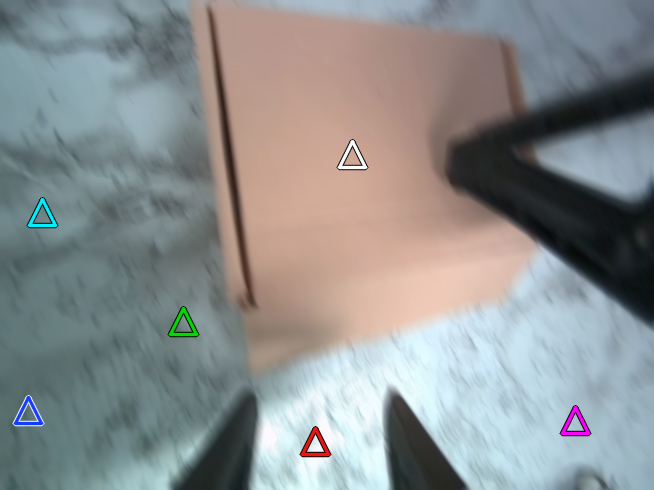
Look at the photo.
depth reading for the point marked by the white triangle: 10 centimetres.
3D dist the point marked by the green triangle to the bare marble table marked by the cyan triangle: 7 centimetres.
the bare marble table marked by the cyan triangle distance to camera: 10 centimetres.
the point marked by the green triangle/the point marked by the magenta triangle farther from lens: The point marked by the magenta triangle.
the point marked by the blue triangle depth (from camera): 10 centimetres.
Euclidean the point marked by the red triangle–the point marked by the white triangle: 13 centimetres.
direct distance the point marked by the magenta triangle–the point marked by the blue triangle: 30 centimetres.
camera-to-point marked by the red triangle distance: 13 centimetres.
